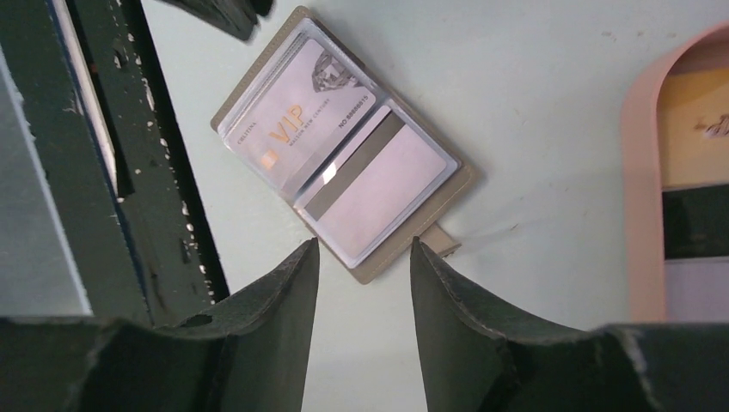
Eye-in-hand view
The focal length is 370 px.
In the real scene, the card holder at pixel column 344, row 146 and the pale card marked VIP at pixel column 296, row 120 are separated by 3.4 cm, point to point.
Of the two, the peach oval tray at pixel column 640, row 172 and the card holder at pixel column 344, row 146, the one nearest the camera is the peach oval tray.
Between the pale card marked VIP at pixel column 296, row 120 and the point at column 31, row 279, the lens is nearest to the pale card marked VIP at pixel column 296, row 120.
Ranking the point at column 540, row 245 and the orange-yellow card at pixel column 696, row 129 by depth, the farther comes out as the point at column 540, row 245.
